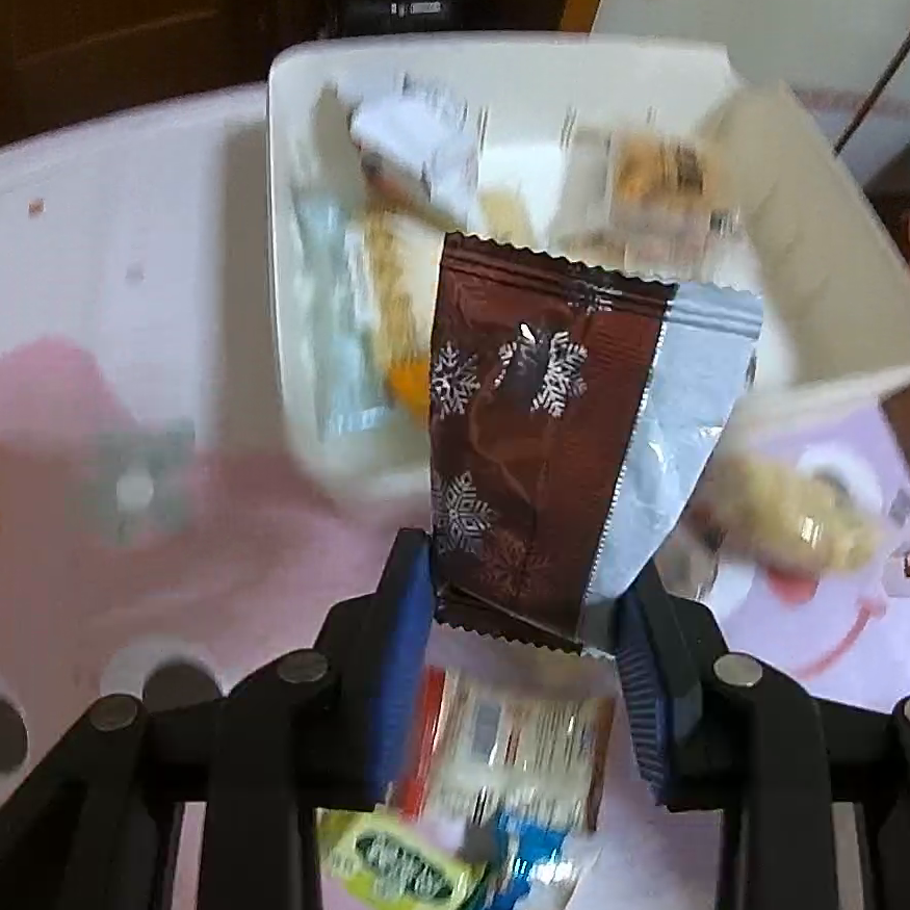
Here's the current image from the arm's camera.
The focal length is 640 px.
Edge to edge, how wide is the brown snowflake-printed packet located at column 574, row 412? 46 mm.
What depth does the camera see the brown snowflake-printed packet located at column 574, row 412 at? 102 mm.
